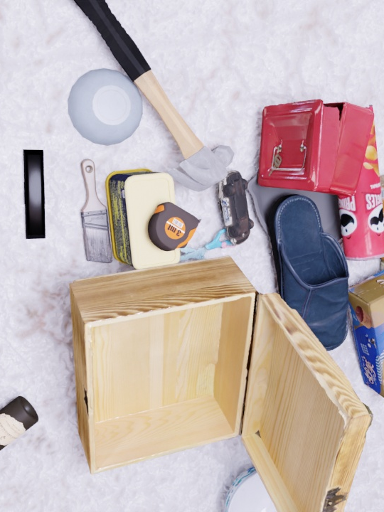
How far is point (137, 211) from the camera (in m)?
0.87
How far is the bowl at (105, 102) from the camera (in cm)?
90.1
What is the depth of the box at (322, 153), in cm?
93.1
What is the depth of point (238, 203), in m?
0.97
